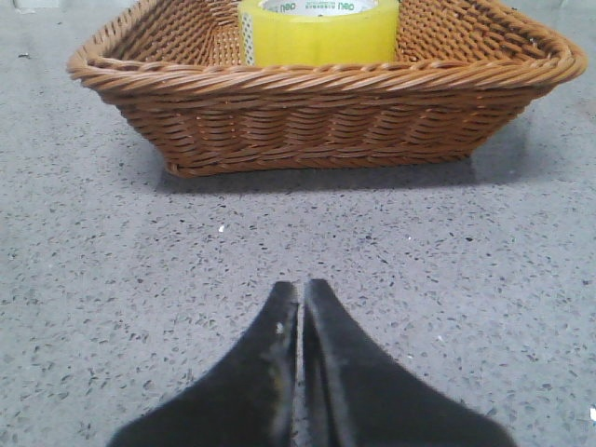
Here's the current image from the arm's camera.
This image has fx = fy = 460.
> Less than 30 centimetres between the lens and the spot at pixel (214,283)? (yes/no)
yes
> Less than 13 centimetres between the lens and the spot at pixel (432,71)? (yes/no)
no
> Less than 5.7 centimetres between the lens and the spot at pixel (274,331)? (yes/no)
no
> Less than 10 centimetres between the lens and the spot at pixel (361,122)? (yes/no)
no
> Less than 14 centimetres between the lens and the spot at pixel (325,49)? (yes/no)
no
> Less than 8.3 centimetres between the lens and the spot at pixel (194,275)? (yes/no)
no
